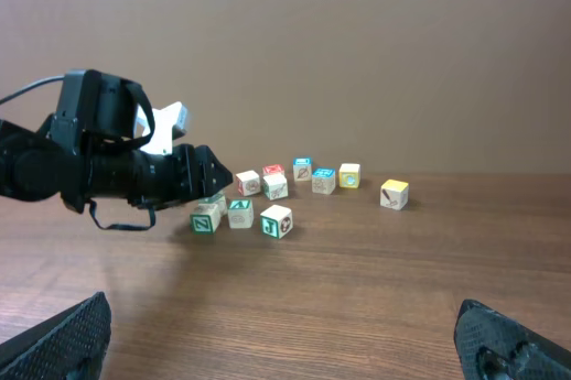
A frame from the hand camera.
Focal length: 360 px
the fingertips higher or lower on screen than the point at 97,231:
Lower.
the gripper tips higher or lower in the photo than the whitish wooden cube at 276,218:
Lower.
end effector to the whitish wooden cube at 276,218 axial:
32.5 centimeters.
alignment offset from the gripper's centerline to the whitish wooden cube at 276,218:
Left 1.1 centimeters and down 15.7 centimeters.
